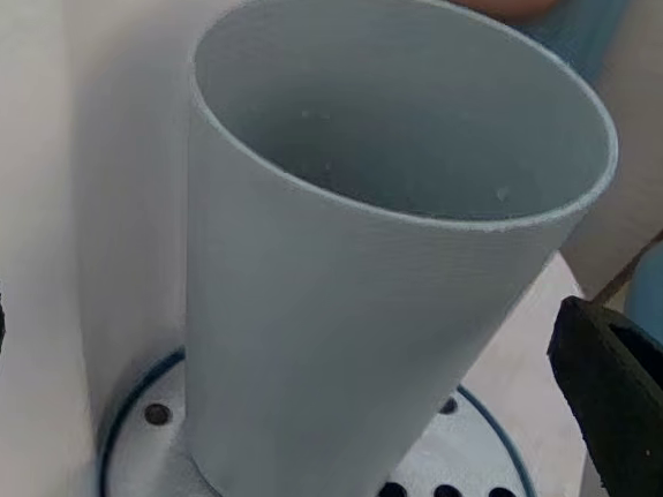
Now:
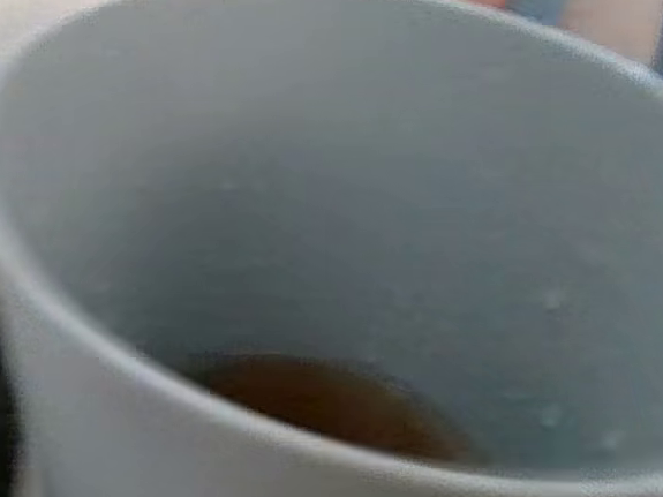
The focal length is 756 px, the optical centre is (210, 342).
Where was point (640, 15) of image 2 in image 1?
out of view
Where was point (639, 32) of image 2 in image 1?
out of view
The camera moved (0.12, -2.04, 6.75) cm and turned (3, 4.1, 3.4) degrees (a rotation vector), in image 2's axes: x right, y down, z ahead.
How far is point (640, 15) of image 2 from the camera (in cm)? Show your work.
Same point in image 1: out of view, so can't triangulate
Depth by eye ≈ 93.4 cm
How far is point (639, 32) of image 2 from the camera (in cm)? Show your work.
Same point in image 1: out of view, so can't triangulate
Depth by eye ≈ 94.8 cm
